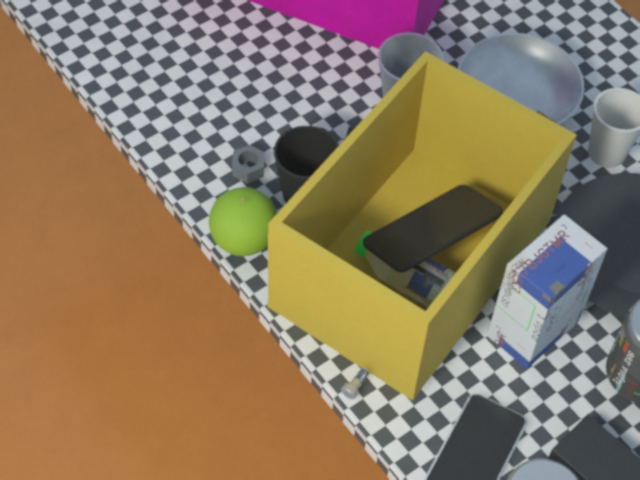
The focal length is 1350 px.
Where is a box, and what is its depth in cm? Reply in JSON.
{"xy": [545, 291], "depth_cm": 139.6}
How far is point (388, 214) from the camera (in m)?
1.627
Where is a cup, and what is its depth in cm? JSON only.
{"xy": [301, 156], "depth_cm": 162.8}
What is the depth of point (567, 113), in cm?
169.4
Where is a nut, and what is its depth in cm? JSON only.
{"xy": [248, 171], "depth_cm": 163.3}
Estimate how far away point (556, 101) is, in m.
1.727
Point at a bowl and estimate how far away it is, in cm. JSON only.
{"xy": [527, 73], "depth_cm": 175.6}
